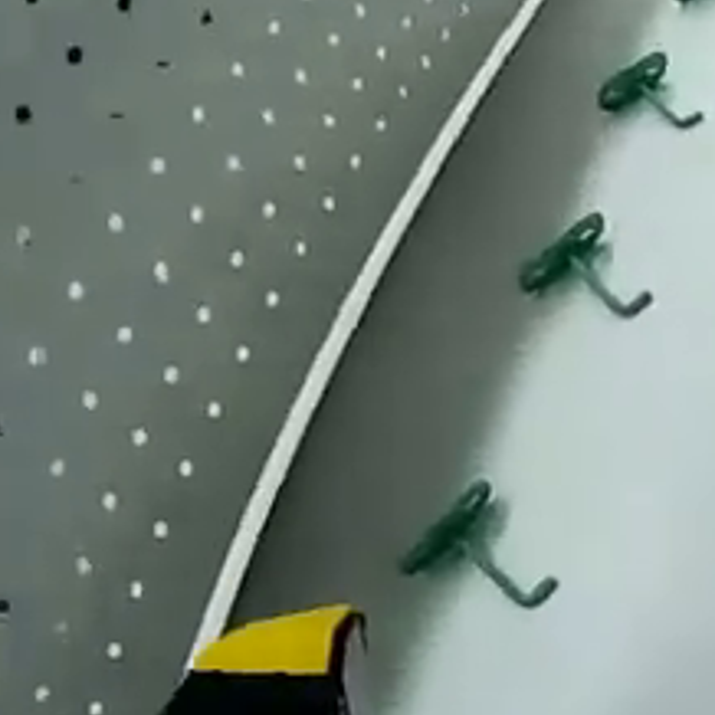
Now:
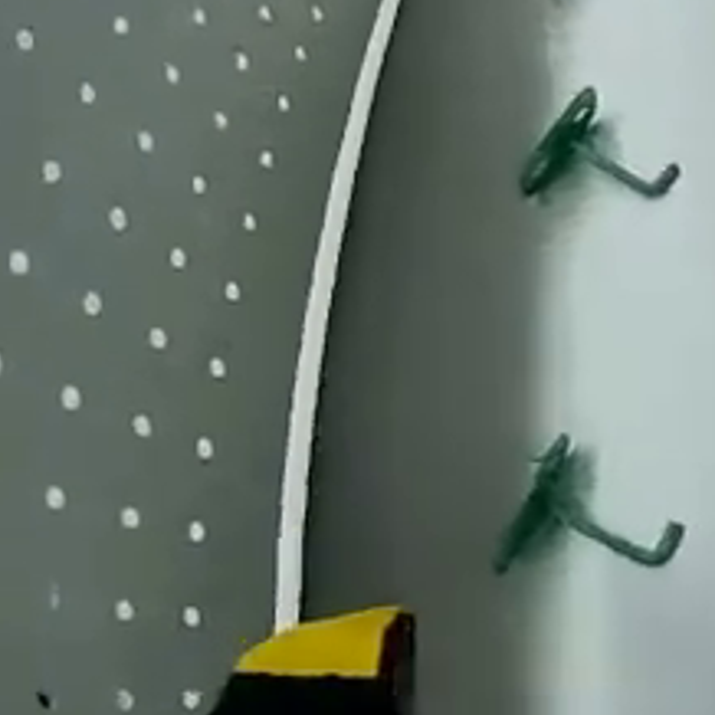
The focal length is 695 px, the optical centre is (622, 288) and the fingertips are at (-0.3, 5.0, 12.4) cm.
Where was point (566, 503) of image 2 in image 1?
[474, 542]
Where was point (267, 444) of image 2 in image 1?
[238, 477]
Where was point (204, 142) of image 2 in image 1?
[248, 221]
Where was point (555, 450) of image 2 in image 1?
[475, 492]
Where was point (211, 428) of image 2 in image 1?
[195, 454]
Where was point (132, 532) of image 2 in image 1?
[107, 514]
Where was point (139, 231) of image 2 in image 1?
[176, 286]
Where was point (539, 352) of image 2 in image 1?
[492, 420]
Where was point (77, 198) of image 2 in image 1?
[129, 244]
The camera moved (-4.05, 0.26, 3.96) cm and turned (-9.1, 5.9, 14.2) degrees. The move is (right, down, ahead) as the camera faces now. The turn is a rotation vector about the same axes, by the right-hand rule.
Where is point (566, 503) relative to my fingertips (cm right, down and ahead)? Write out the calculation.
In image 1: (474, 542)
Lens distortion: large, but it mostly cancels out here
Without the rotation = (474, 542) rotated by (9.1, -5.9, -14.2) degrees = (459, 464)
Shift in x = 459 - 566 = -107 px
Pixels from centre = 459 - 622 = -163 px
Depth = (focal length * move right - pixels from centre * move ahead) / shift = (695 * (-4.05) - (-163) * 3.96) / (-107) = (-2814.75 - (-645.48)) / (-107) = -2169.27 / (-107) = 20.3 cm
Right of the camera ≈ -1.7 cm
Down from the camera ≈ 6.5 cm
Offset = (right, down, depth) - fingertips = (-1.7, 6.5, 20.3) - (-0.3, 5.0, 12.4) = (-1.4, 1.5, 7.9) cm
Between the fingers? no
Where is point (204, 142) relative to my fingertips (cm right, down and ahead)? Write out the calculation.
In image 1: (248, 221)
Lens distortion: too large to triangulate
Depth ≈ 19.0 cm
Right of the camera ≈ -13.4 cm
Down from the camera ≈ -4.7 cm
Offset = (right, down, depth) - fingertips = (-13.4, -4.7, 19.0) - (-0.3, 5.0, 12.4) = (-13.1, -9.7, 6.6) cm
Between the fingers? no
